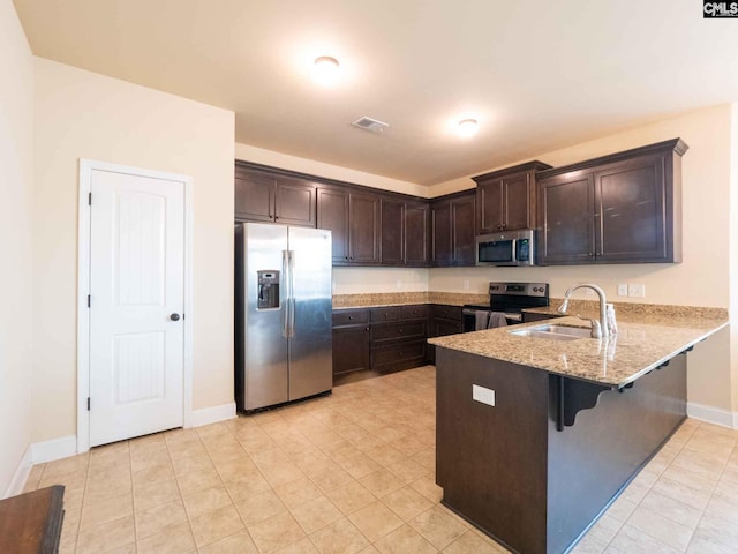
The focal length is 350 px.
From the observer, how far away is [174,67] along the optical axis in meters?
2.49

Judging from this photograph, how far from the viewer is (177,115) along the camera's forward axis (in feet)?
9.50

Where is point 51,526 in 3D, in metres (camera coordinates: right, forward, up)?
(-0.72, 0.79, -0.57)

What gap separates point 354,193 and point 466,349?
3.14m

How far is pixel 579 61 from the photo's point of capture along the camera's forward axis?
93.1 inches

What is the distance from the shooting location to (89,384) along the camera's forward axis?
2559 millimetres

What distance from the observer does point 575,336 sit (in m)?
2.38

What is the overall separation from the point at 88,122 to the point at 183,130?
637 millimetres

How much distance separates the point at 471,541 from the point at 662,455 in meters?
1.79

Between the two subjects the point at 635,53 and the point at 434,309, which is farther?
the point at 434,309

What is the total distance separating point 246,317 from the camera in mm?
3199

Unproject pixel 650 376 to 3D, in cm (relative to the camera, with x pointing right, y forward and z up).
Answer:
(192, 237, -68)

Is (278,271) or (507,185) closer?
(278,271)

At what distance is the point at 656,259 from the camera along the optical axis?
3049 mm

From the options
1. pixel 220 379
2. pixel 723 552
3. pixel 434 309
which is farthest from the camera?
pixel 434 309

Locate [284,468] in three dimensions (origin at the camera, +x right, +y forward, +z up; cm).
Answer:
(-57, 233, -128)

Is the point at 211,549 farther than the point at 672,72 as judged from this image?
No

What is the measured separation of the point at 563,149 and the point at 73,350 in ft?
16.5

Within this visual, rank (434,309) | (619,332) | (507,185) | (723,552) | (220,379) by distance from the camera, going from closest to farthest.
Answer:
(723,552)
(619,332)
(220,379)
(507,185)
(434,309)

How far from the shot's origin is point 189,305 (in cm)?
295

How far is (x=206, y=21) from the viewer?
2.04 metres

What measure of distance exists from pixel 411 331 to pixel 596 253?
2.40m

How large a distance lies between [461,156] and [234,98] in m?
2.66
